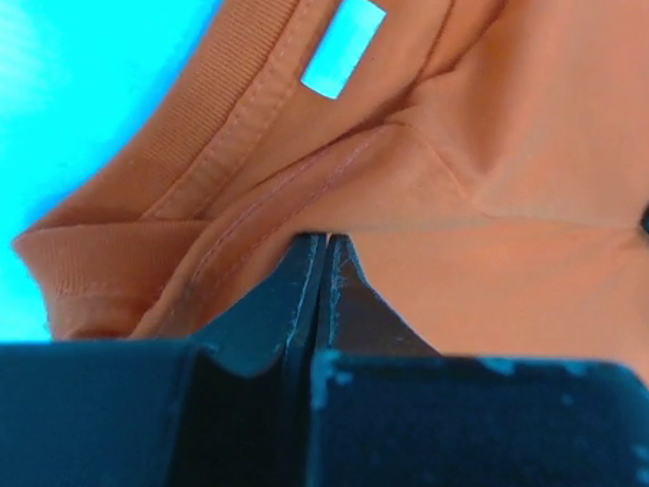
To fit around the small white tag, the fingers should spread 10 mm.
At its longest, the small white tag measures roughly 25 mm.
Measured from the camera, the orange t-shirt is 166 mm away.
